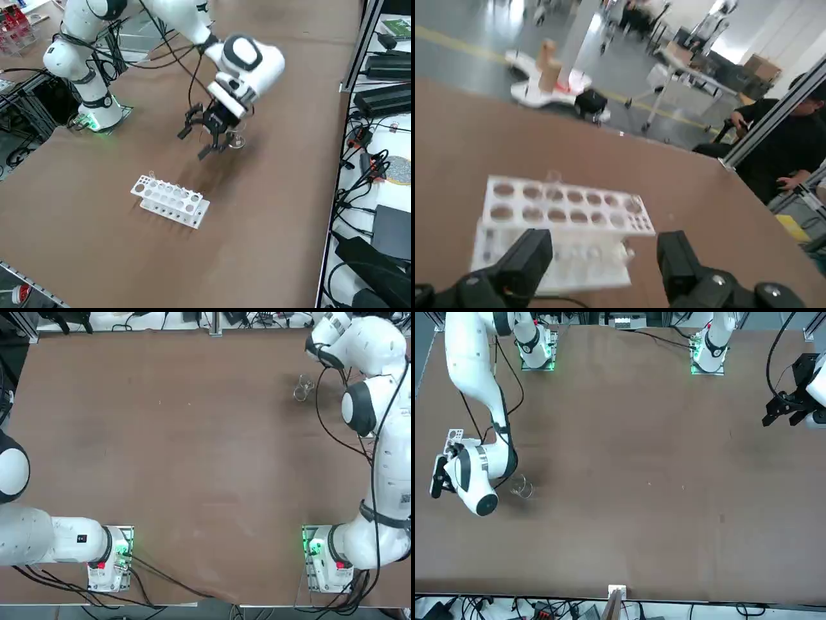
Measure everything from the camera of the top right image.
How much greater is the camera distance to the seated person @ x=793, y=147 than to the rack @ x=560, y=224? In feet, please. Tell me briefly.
The seated person @ x=793, y=147 is farther by 4.0 ft.
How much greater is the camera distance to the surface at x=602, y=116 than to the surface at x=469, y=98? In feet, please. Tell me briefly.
The surface at x=602, y=116 is farther by 5.5 ft.
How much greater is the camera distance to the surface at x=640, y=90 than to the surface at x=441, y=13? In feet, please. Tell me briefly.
The surface at x=640, y=90 is farther by 3.7 ft.
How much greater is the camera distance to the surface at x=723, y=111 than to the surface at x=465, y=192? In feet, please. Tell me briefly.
The surface at x=723, y=111 is farther by 8.2 ft.
